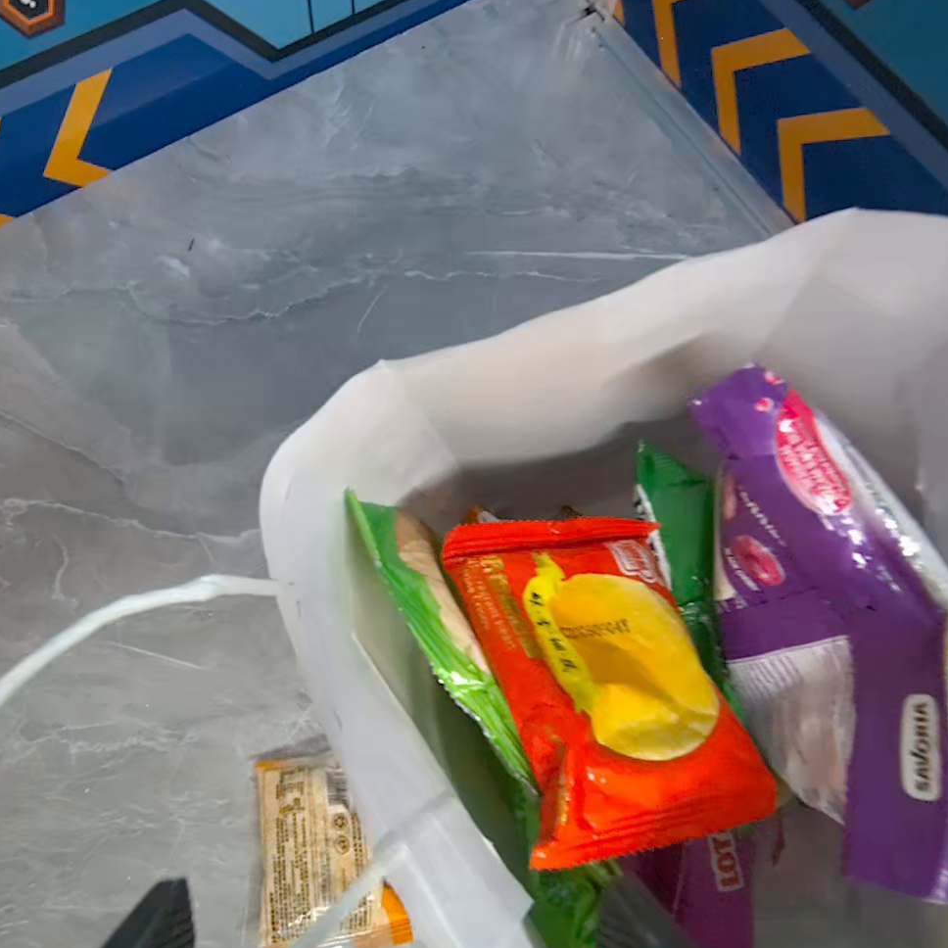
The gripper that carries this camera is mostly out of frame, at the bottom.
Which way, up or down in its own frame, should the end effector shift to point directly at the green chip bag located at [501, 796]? Down.
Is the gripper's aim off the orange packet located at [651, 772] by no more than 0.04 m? No.
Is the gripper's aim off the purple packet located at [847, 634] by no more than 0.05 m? No.
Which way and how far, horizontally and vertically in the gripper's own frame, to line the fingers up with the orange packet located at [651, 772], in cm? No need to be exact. Right: 8 cm, down: 5 cm.
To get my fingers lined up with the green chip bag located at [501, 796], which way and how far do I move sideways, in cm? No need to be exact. Right: 4 cm.
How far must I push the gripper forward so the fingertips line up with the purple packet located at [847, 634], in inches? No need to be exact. About 3 in.
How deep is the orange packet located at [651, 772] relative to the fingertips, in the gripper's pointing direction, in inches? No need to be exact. About 3 in.
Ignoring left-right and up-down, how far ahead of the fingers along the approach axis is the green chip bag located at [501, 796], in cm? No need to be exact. About 9 cm.
